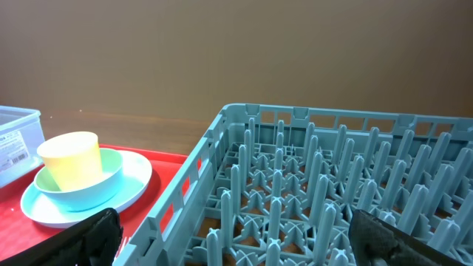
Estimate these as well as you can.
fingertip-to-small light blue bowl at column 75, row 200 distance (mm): 313
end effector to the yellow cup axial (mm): 213
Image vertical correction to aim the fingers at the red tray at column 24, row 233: down
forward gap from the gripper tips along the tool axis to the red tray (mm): 156
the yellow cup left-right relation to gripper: left
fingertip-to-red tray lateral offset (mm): left: 278
